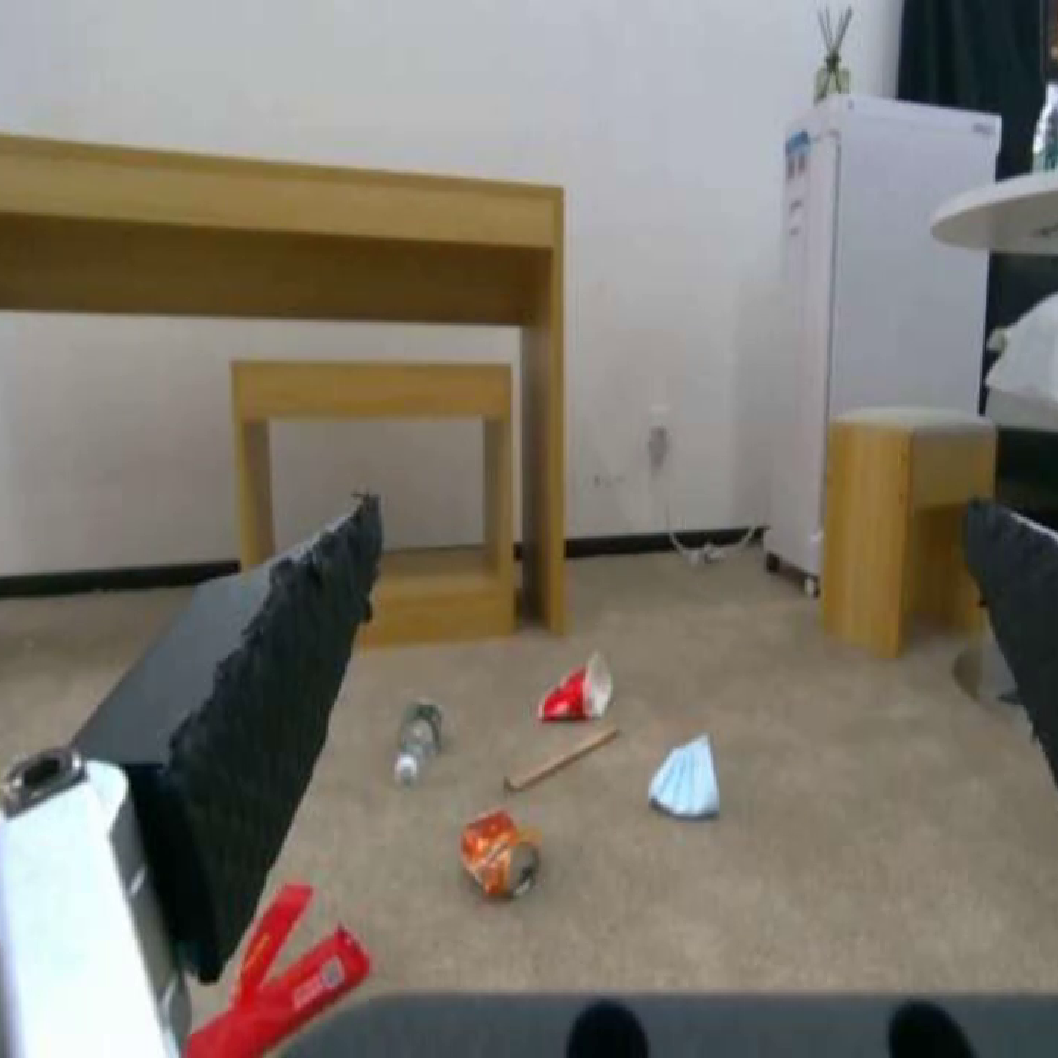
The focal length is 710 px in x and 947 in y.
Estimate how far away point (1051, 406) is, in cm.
238.6
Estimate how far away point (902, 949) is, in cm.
78.2
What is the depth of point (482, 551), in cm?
186.7
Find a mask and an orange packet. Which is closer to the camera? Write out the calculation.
Mask: at (685, 776), depth: about 99.8 cm
Orange packet: at (501, 853), depth: about 83.8 cm
Depths: 83.8 < 99.8
Closer to the camera: orange packet
